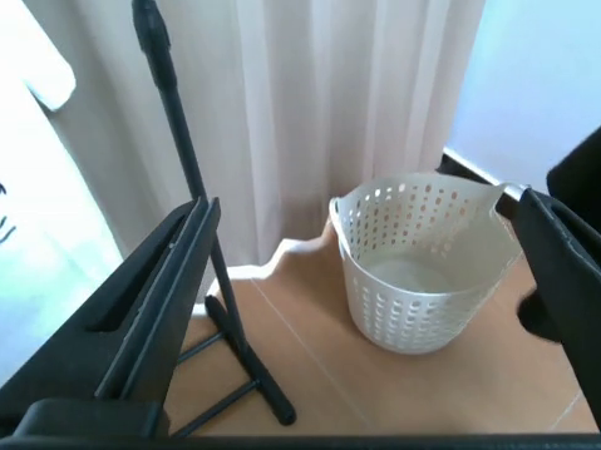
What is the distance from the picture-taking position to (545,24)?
1008mm

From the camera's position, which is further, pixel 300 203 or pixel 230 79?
pixel 300 203

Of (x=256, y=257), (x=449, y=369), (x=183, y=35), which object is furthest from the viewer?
(x=256, y=257)

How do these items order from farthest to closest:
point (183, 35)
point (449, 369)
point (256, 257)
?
point (256, 257) > point (449, 369) > point (183, 35)

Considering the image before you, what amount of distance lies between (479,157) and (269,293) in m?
0.842

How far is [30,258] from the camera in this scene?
58.7 cm

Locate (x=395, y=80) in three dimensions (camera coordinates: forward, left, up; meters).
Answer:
(1.123, -0.264, 0.400)

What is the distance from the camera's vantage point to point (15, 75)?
21.78 inches

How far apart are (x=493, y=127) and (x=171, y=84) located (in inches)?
42.81

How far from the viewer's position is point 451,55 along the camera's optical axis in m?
1.182

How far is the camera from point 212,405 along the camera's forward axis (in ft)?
3.271

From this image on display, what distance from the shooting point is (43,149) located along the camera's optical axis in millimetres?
612

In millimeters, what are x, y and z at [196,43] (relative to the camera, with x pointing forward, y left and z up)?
(749, 184, 324)

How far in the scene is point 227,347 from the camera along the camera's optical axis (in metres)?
1.101

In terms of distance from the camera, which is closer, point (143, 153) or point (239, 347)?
point (143, 153)

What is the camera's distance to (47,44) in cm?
56.4

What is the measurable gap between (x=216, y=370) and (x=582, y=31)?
4.044 feet

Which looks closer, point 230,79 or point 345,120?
point 230,79

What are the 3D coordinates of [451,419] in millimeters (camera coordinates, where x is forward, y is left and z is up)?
(941, -355, -459)

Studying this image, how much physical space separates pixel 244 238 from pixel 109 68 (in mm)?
578

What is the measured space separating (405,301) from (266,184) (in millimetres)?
463

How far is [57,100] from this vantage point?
591 mm

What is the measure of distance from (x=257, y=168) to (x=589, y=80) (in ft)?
2.818
